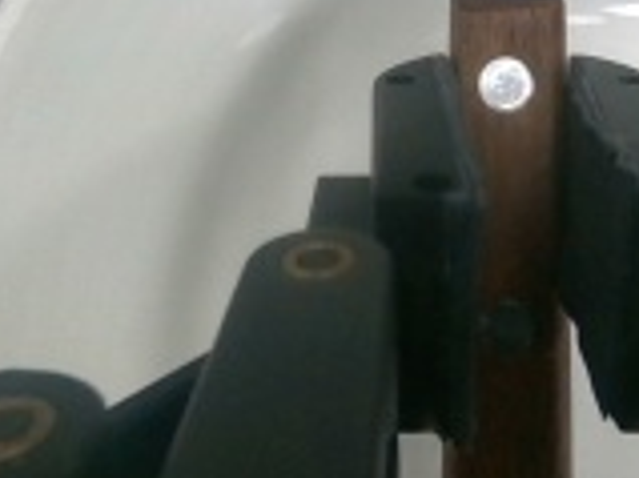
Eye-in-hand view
nearest to cam (the surface at [307, 255]|the surface at [608, 50]): The surface at [307, 255]
Euclidean distance the brown handle @ [508, 339] to the surface at [307, 255]: 0.028 m
more remote of the surface at [580, 74] and the surface at [355, 275]: The surface at [580, 74]
the brown handle @ [508, 339] camera distance: 0.097 m
depth reading for the surface at [520, 166]: 0.097 m
depth reading for the surface at [528, 423]: 0.096 m
the surface at [584, 435] distance from viewpoint: 0.140 m
spatial distance the surface at [355, 275] to the surface at [584, 435]: 0.079 m
